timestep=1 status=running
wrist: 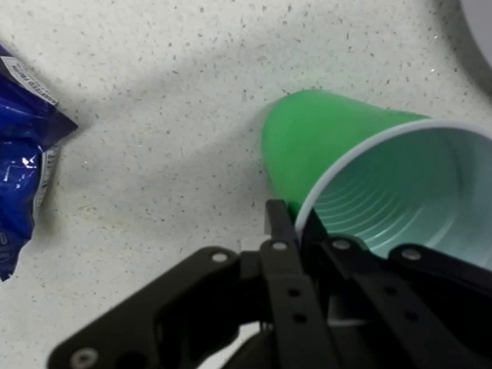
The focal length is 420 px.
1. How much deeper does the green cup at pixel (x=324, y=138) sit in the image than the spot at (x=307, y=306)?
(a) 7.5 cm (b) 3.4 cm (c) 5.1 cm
a
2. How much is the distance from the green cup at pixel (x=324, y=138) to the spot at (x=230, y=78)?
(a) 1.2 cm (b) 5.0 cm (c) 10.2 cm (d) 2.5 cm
c
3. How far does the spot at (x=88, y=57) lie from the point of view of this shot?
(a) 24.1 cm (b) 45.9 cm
a
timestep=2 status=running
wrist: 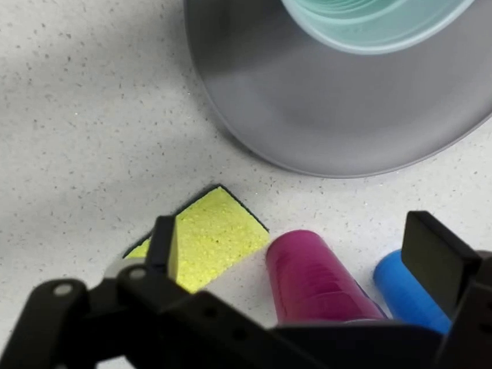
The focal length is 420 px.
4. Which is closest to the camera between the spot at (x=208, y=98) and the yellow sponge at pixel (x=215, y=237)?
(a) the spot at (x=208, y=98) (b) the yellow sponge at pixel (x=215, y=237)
a
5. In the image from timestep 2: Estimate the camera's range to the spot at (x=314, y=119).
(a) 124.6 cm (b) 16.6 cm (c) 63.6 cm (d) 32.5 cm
d
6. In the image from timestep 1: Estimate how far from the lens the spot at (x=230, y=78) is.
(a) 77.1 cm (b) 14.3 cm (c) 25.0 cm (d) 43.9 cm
c
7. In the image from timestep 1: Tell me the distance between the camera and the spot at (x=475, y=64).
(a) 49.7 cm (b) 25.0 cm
b
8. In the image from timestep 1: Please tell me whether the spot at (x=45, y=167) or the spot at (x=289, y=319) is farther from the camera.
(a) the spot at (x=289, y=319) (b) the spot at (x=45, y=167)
b
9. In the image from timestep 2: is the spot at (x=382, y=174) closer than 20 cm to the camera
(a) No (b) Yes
a
